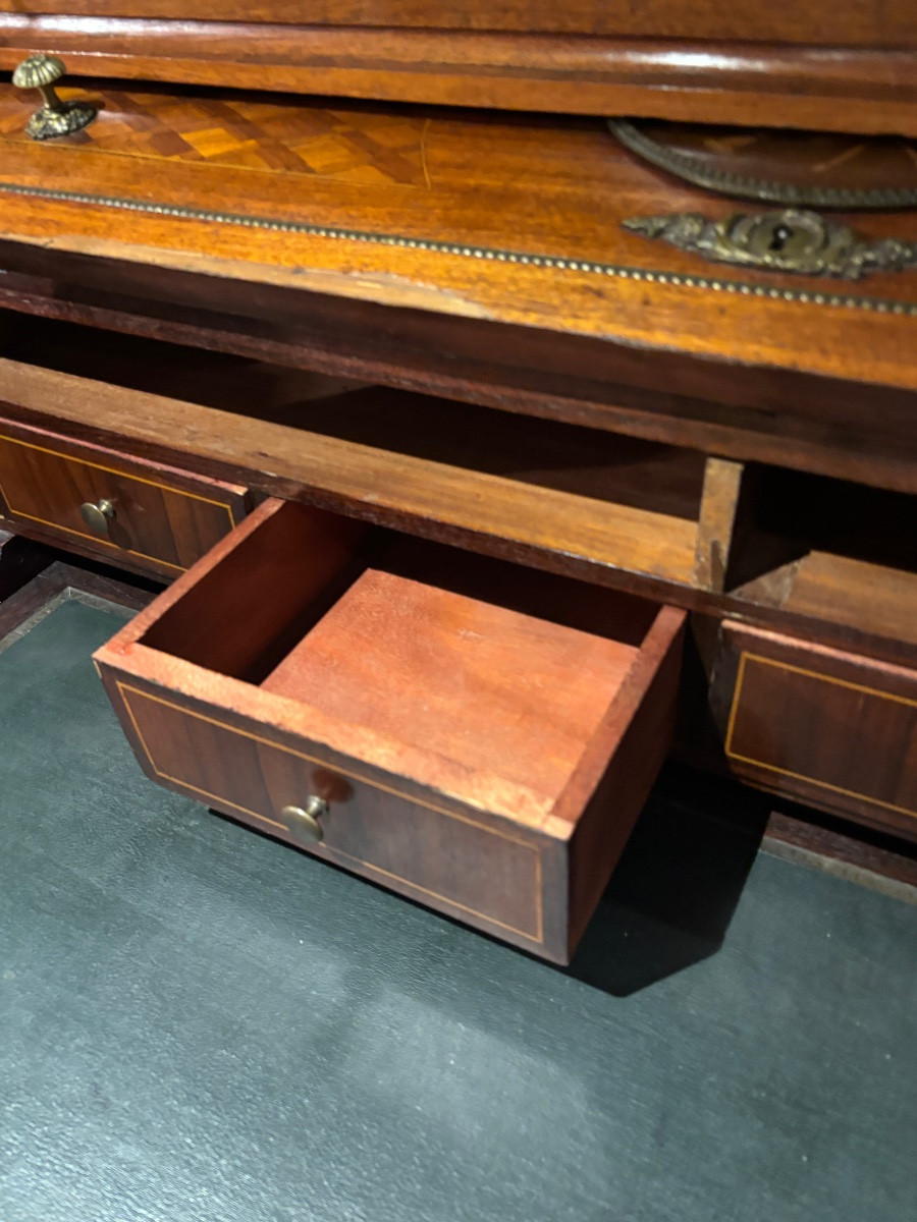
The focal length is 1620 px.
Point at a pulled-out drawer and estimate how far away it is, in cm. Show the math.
Location: (409, 711)
Endpoints: (124, 628), (648, 784)
Span in the image = sqrt((648 - 124)^2 + (784 - 628)^2) = 547 px
Actual span ≈ 24.2 cm
Distance from the camera = focal length * actual span / span in the image = 1620 * 24.2 / 547 = 71.7 cm
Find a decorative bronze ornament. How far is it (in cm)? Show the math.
Location: (53, 104)
Endpoints: (29, 57), (69, 134)
Span in the image = sqrt((69 - 29)^2 + (134 - 57)^2) = 87 px
Actual span ≈ 4.3 cm
Distance from the camera = focal length * actual span / span in the image = 1620 * 4.3 / 87 = 80.1 cm
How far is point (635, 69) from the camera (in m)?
0.680
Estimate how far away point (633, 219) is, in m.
0.656
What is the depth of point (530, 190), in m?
0.683
